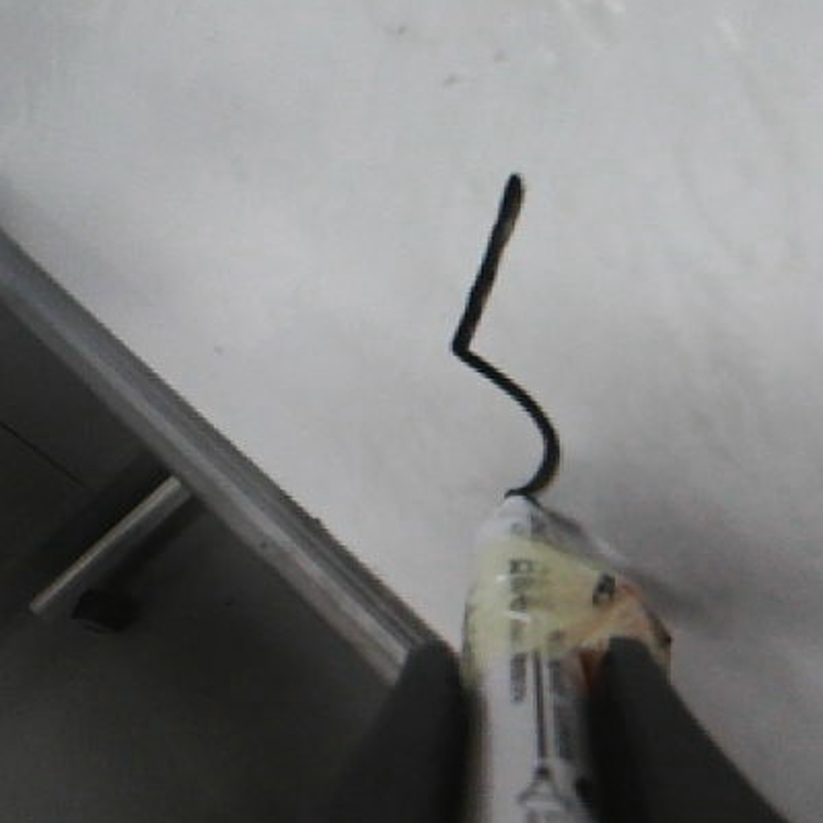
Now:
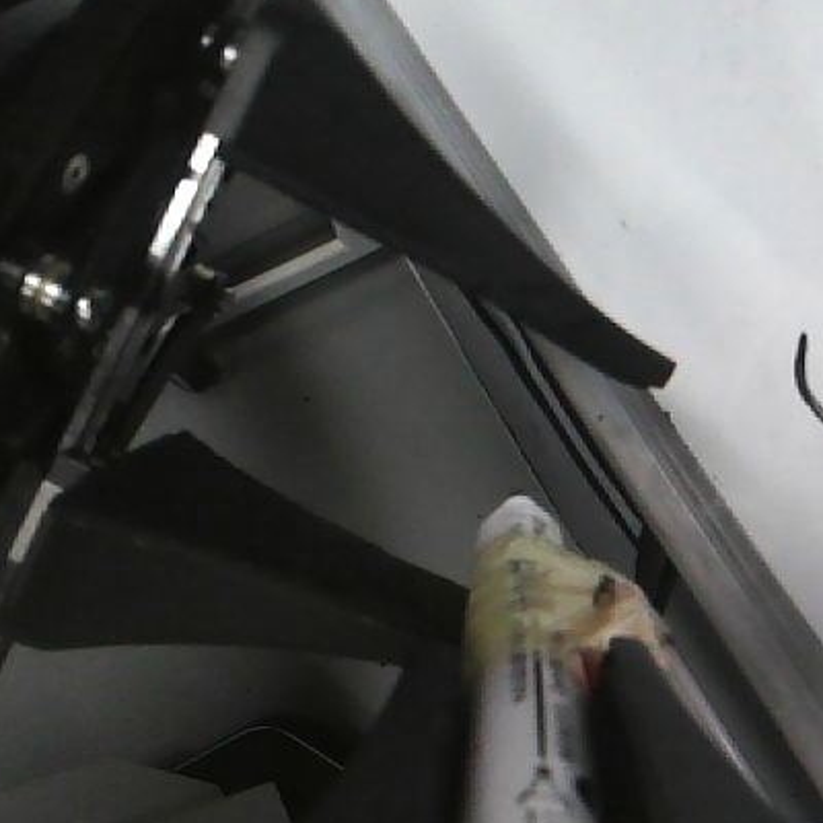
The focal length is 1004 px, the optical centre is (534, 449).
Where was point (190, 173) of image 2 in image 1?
moved
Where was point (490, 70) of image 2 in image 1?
[75, 252]
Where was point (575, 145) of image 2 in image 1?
[158, 294]
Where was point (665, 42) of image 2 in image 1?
[184, 173]
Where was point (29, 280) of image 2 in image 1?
out of view
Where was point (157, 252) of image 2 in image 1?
moved
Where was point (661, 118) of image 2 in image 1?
[208, 244]
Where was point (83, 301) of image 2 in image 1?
out of view
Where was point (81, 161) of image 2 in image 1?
out of view
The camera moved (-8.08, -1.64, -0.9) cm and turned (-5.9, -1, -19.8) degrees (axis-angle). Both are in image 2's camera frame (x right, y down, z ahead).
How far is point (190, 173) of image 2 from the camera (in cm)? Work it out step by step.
Match in image 1: it moved, so can't triangulate
Depth by eye ≈ 14.3 cm
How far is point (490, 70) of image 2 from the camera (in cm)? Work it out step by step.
Match in image 1: (75, 252)
Lens distortion: small
Without the rotation = (75, 252) rotated by (5.9, 1, 19.8) degrees = (195, -1)
Parallax in x = 195 − 490 = -295 px
Pixels from centre = 195 − 534 = -339 px
Depth = (focal length × move right − pixels from centre × move ahead) / parallax = (1004 × (-8.08) − (-339) × (-0.9)) / (-295) = (-8112.32 − 305.1) / (-295) = -8417.42 / (-295) = 28.5 cm
